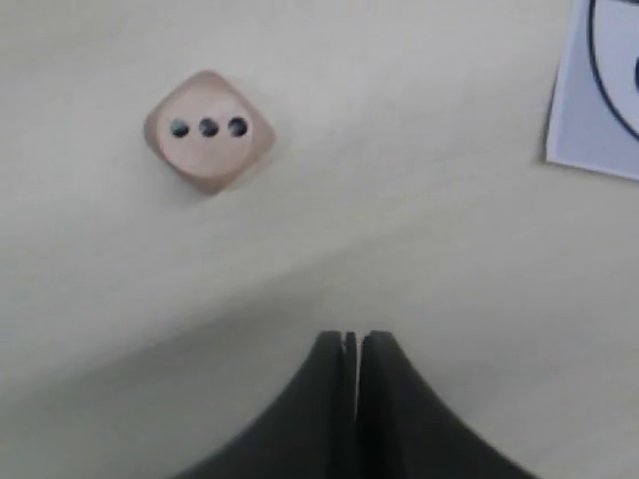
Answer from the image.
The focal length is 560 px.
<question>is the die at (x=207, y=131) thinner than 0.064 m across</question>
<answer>yes</answer>
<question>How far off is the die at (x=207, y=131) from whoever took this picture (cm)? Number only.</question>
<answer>16.5</answer>
